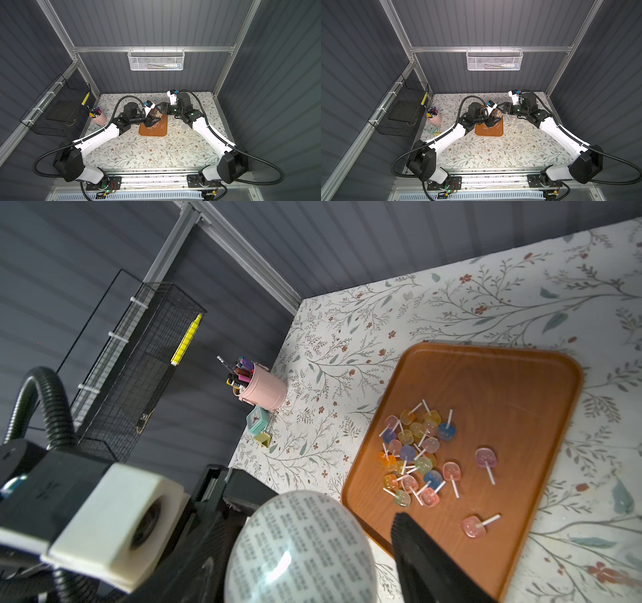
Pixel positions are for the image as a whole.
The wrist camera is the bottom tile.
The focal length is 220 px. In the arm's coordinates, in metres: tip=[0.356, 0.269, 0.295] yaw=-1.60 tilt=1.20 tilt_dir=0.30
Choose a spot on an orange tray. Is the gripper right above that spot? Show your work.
Orange tray: at (503, 396)
Spot straight below the gripper: (461, 554)
Gap right in the picture ~ 0.106 m
Gap up in the picture ~ 0.158 m
Picture right, in the arm's axes = (cos(yaw), sin(yaw)) = (cos(-1.60), sin(-1.60)) = (-0.029, -1.000)
Picture up, in the arm's axes = (-sin(yaw), cos(yaw)) = (1.000, -0.029)
Move = gap right * picture right + gap up * picture up = 0.106 * (-0.029, -1.000) + 0.158 * (1.000, -0.029) = (0.155, -0.111) m
Goal = tip + move = (0.356, 0.269) + (0.155, -0.111) = (0.511, 0.158) m
Length of the move = sqrt(0.155**2 + (-0.111)**2) = 0.191 m
Lined up (within 0.02 m)? 0.191 >= 0.02, so no
